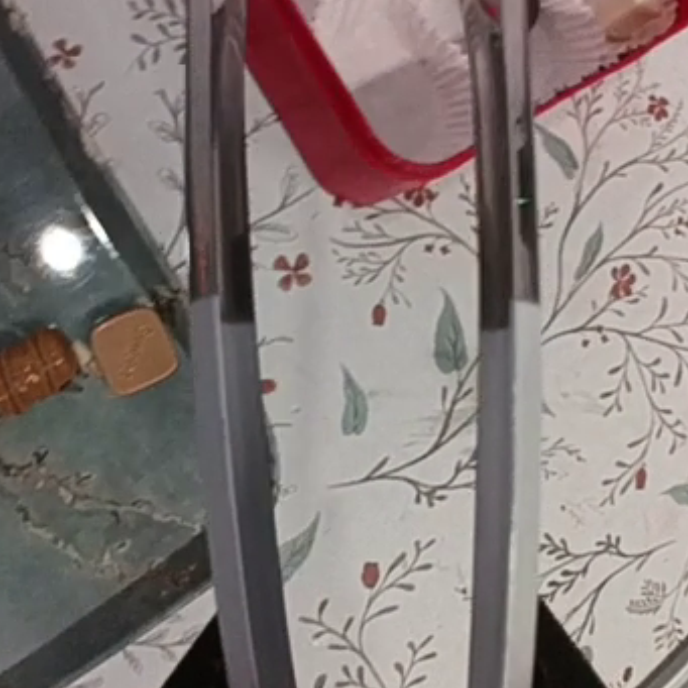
If arms enter from the left and right edges of the photo and the nearer arm always does the grasp, should the left arm take the tan square?

Yes.

Would pulling the tan square to the left bring it closer to the centre of the photo?

No.

